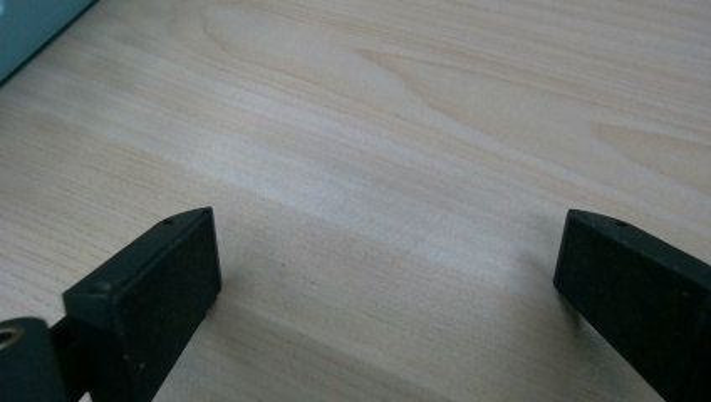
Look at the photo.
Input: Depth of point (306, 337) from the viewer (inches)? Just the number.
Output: 3.7
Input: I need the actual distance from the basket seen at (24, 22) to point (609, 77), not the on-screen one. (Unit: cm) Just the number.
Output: 21.6
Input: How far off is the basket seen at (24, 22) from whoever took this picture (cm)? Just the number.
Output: 13.2
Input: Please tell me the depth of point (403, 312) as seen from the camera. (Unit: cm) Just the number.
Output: 9.7
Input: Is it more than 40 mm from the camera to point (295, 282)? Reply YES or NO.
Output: YES.
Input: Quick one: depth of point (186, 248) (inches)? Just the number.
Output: 2.8
